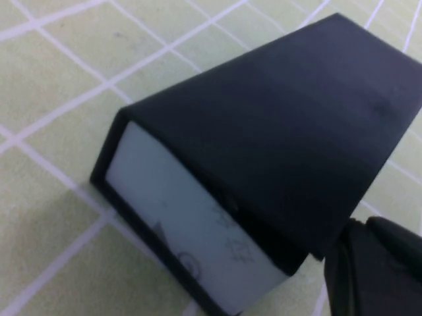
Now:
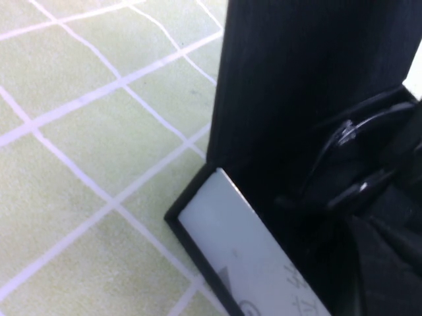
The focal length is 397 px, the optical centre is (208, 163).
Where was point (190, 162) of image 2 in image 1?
[109, 102]
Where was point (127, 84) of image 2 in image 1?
[41, 26]
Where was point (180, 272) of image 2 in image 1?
[88, 206]
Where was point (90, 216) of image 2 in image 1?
out of view
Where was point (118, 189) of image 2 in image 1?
[21, 127]
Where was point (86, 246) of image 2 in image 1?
out of view
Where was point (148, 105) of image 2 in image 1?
[64, 46]
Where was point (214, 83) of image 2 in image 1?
[143, 28]
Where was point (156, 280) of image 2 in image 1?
[59, 213]
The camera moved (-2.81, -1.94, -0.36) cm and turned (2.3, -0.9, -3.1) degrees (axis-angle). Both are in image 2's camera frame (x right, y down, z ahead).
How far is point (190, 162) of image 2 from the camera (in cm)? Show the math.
Match in image 1: (109, 102)
Lens distortion: small
Corrected for the turn = (109, 102) rotated by (-2.3, 0.9, 3.1) degrees = (119, 113)
Parallax in x = 119 - 190 = -71 px
Pixels from centre = 119 - 208 = -89 px
Depth = (focal length * move right - pixels from centre * move ahead) / parallax = (397 * (-2.81) - (-89) * (-0.36)) / (-71) = (-1115.57 - 32.04) / (-71) = -1147.61 / (-71) = 16.2 cm
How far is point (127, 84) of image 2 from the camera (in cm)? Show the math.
Match in image 1: (41, 26)
Lens distortion: small
Corrected for the turn = (41, 26) rotated by (-2.3, 0.9, 3.1) degrees = (57, 36)
Parallax in x = 57 - 127 = -70 px
Pixels from centre = 57 - 208 = -151 px
Depth = (focal length * move right - pixels from centre * move ahead) / parallax = (397 * (-2.81) - (-151) * (-0.36)) / (-70) = (-1115.57 - 54.36) / (-70) = -1169.93 / (-70) = 16.7 cm
